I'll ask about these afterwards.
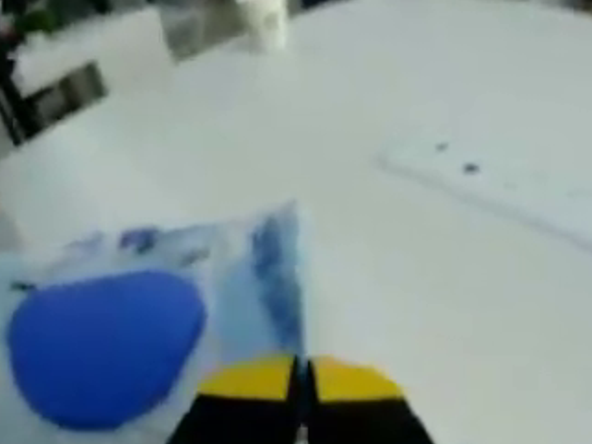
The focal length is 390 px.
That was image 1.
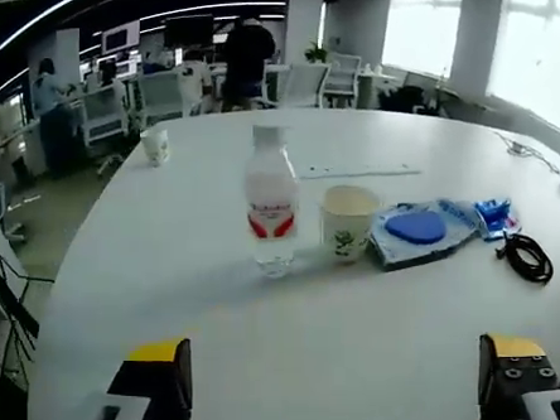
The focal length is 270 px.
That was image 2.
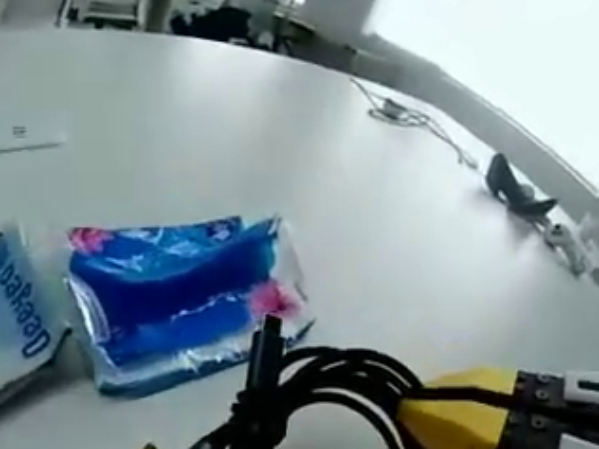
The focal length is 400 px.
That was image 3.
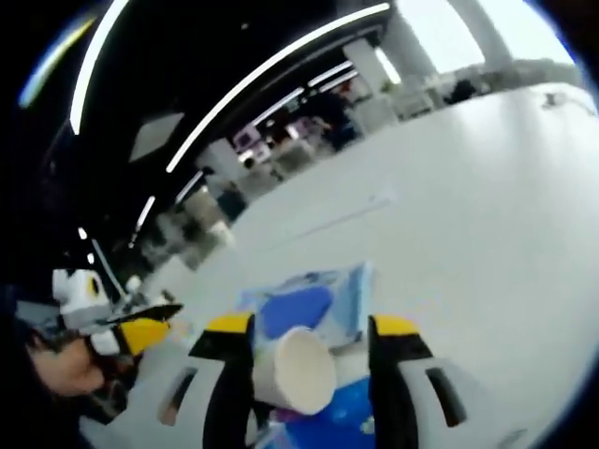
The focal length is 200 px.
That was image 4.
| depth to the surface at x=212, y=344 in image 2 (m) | 0.240 |
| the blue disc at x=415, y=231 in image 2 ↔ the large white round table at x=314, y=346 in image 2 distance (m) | 0.232 |
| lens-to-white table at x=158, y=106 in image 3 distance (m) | 0.445 |
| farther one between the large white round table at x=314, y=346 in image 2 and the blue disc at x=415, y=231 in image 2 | blue disc |
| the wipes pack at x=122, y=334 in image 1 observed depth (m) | 0.152 |
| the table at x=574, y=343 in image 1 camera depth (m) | 0.132 |
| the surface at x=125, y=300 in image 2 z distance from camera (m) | 0.282 |
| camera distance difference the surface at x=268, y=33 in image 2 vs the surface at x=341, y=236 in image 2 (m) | 1.863 |
